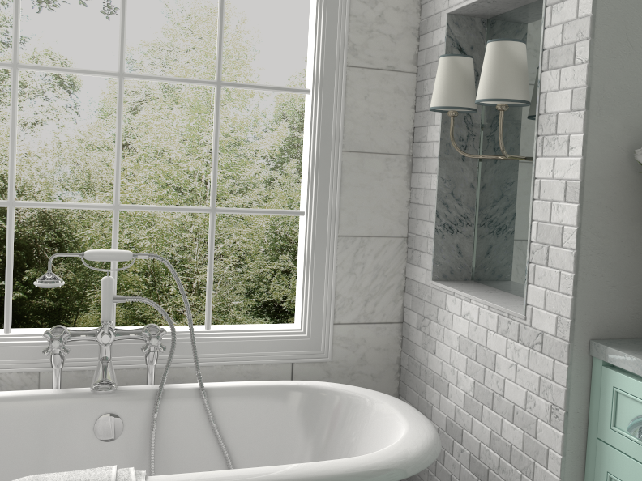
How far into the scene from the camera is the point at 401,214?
3.18 m

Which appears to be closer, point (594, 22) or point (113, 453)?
point (594, 22)

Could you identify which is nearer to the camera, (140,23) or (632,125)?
(632,125)

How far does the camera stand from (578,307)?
6.76 feet

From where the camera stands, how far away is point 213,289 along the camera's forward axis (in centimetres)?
814

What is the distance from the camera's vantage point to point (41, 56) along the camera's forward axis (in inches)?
291

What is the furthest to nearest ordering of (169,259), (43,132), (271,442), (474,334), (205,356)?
(169,259), (43,132), (205,356), (271,442), (474,334)

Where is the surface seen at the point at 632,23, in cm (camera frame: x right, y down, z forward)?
(90, -63, 201)

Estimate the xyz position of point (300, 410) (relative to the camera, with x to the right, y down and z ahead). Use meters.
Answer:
(-0.08, 0.65, 2.80)

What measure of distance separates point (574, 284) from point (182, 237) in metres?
6.35

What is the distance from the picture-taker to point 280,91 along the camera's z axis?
3.00 meters

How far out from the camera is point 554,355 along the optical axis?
2134 millimetres

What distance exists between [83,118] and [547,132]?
20.8 ft

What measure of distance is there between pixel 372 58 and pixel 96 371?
5.51ft

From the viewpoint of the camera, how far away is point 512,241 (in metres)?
2.70

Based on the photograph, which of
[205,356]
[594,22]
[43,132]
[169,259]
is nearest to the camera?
[594,22]

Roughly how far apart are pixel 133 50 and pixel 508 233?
594 centimetres

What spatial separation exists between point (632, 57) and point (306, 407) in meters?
1.70

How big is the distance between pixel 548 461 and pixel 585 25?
50.6 inches

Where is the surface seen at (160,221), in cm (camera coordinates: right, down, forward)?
(-175, -21, 790)

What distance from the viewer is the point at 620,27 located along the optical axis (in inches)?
78.9

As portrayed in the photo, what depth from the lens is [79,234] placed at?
7680 mm

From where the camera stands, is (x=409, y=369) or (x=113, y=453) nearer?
(x=113, y=453)
